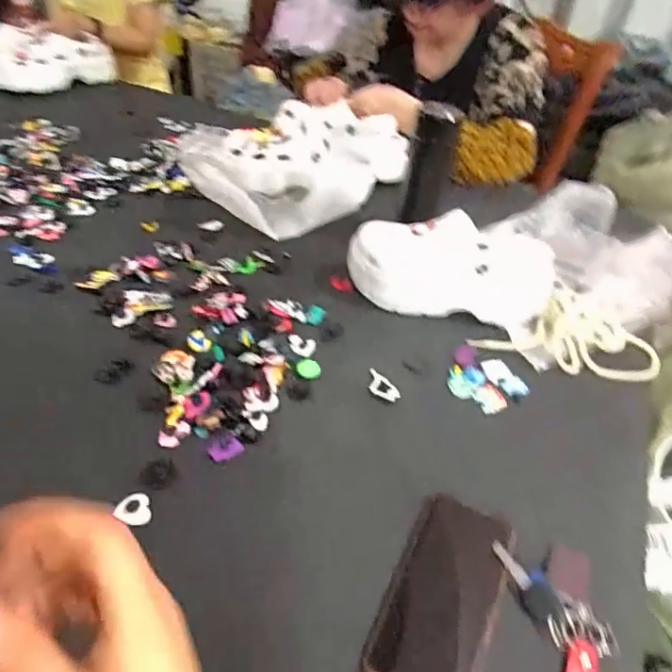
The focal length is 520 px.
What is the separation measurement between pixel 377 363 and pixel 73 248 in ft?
1.527

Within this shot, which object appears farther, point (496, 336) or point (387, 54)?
point (387, 54)

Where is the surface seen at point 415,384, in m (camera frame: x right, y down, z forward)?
(0.087, 0.053, 0.574)

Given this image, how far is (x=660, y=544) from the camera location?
0.499 m

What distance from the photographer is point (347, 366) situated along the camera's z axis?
22.86 inches

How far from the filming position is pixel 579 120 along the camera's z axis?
4.542 feet

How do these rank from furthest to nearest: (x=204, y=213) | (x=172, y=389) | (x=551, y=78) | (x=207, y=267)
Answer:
(x=551, y=78) > (x=204, y=213) > (x=207, y=267) > (x=172, y=389)

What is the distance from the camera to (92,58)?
1.194m

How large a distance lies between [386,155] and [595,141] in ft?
6.729

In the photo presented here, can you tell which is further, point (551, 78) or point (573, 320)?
point (551, 78)

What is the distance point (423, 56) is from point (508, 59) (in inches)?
6.57

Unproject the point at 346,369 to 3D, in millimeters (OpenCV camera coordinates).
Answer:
(11, 38, 577)

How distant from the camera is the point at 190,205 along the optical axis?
0.832 meters

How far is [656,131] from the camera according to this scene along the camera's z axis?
2191 mm

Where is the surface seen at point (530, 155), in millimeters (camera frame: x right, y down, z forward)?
(355, -329, 965)

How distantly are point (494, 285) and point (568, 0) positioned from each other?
7.648 ft

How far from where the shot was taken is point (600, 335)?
63.9 cm

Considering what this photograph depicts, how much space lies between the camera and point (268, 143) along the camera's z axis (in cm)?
84.7

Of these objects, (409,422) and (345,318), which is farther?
(345,318)

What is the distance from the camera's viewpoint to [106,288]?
2.142 ft

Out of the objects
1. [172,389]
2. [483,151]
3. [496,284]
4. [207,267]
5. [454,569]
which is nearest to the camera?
[454,569]

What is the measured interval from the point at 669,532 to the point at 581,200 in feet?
1.877

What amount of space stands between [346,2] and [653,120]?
146.3 cm
